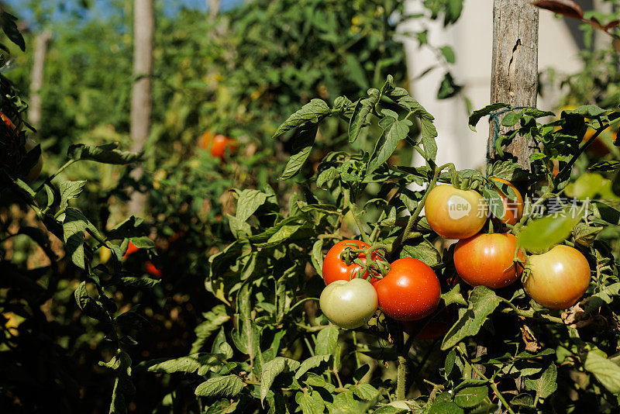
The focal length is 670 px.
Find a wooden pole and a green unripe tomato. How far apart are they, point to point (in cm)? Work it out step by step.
Wooden pole: at (38, 77), depth ≈ 251.5 cm
Green unripe tomato: at (349, 302), depth ≈ 68.0 cm
Difference across the image ≈ 120.3 cm
Depth difference = 251.5 - 68.0 = 183.5 cm
Straight-line distance = sqrt(difference across the image^2 + depth difference^2) = sqrt(120.3^2 + 183.5^2) = 219.4 cm
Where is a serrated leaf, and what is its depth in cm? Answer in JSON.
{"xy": [184, 363], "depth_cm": 76.4}
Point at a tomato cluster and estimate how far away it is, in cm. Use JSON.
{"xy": [504, 250], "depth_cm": 68.9}
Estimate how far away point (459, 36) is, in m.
2.068
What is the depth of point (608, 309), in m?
0.763
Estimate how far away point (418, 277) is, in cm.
69.5
